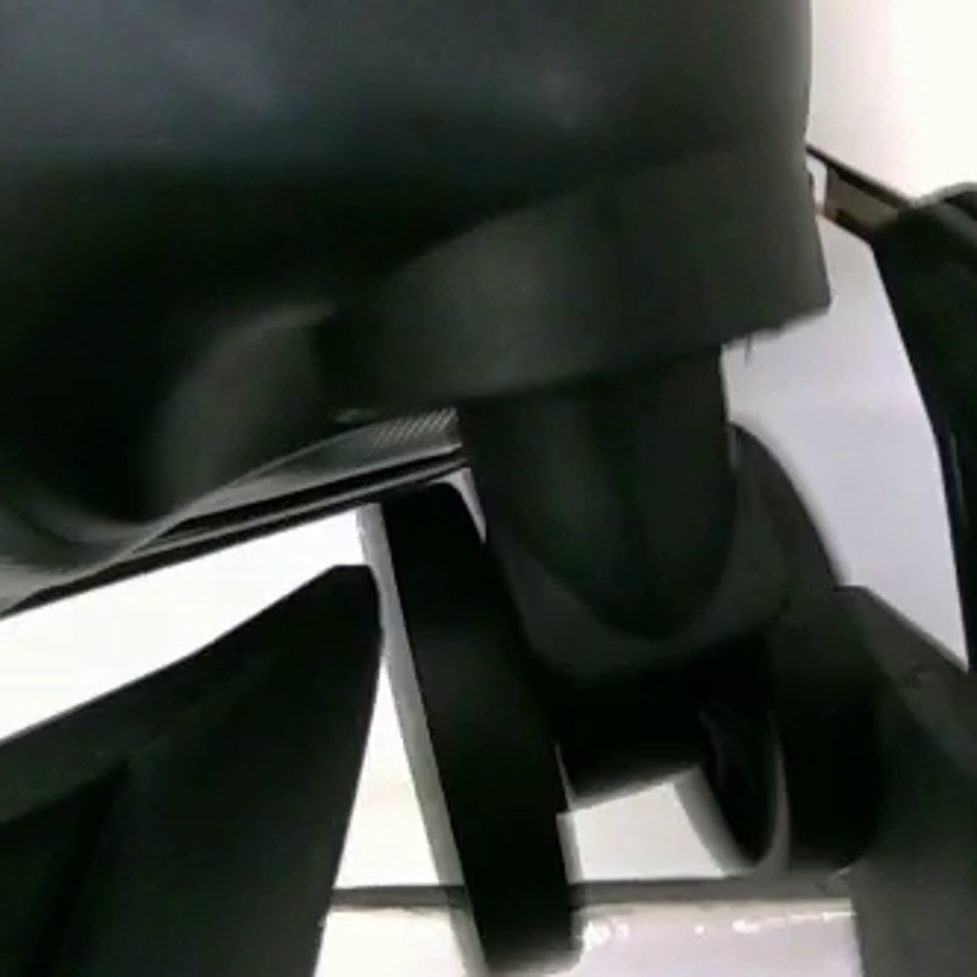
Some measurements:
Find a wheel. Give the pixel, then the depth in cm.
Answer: <581, 763>, 11.9 centimeters
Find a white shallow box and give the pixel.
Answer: White shallow box not visible
